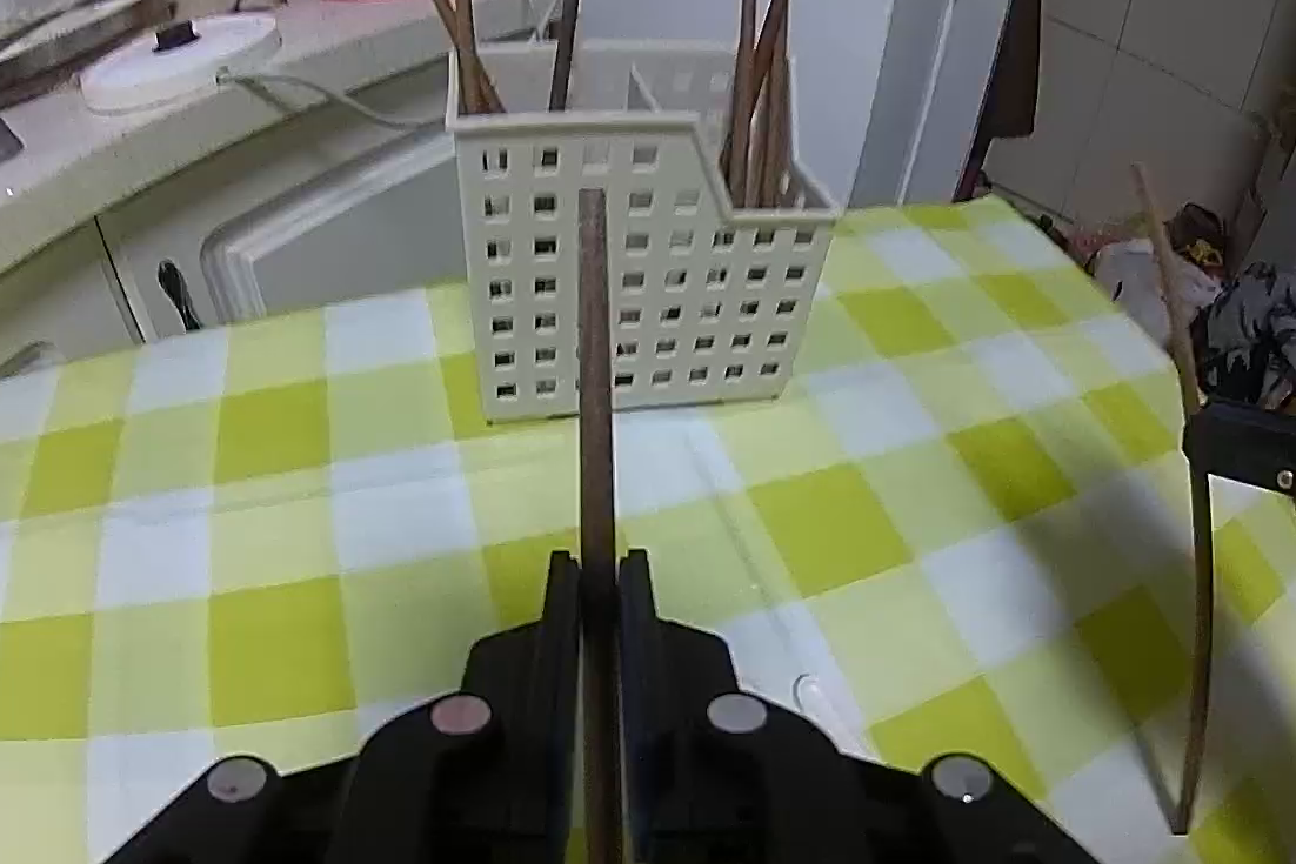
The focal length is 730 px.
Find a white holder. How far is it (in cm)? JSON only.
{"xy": [709, 283], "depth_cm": 28.3}
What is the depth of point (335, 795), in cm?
6.8
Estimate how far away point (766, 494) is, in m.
0.303
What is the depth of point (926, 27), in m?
0.534
